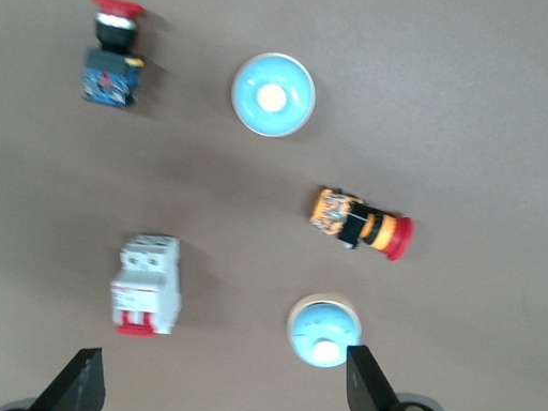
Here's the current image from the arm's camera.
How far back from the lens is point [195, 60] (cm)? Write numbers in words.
Thirty-three centimetres
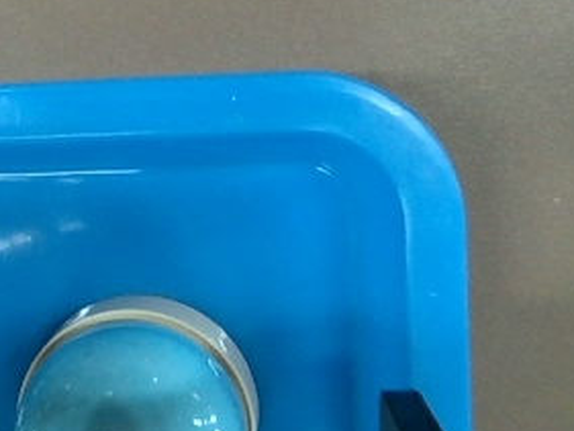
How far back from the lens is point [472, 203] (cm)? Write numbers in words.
Twenty-two centimetres
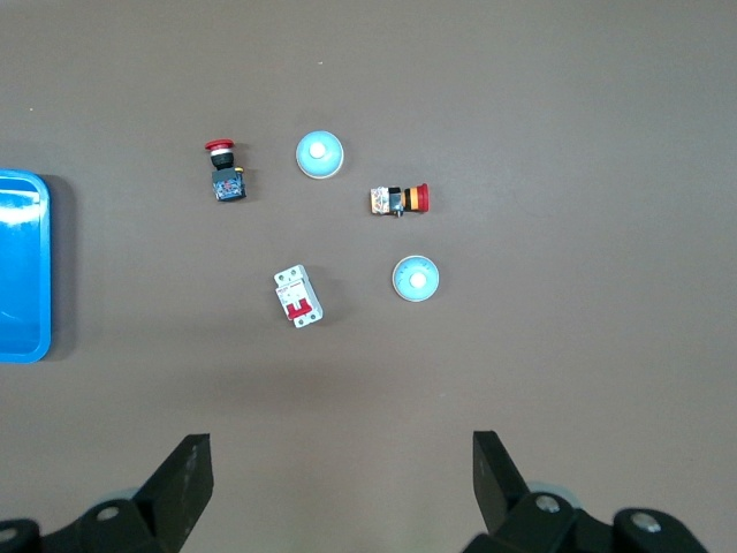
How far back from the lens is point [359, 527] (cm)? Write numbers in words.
Sixty-six centimetres
